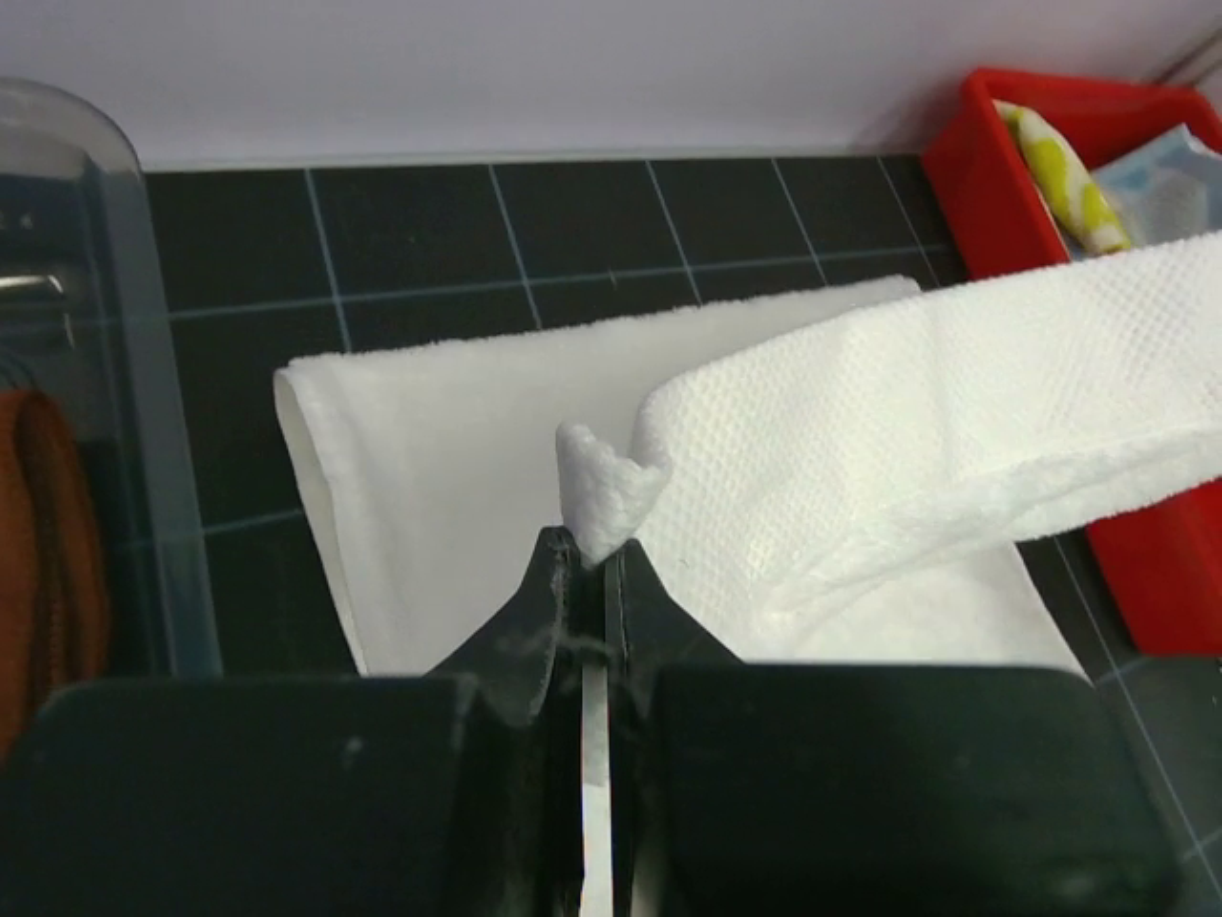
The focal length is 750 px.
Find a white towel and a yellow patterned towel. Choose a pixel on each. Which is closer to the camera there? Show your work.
White towel: at (917, 423), depth ~ 23.0 cm
Yellow patterned towel: at (1070, 182), depth ~ 52.4 cm
Depths: 23.0 < 52.4
Answer: white towel
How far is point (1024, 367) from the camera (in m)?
0.24
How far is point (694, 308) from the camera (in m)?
0.46
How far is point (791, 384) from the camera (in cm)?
20.4
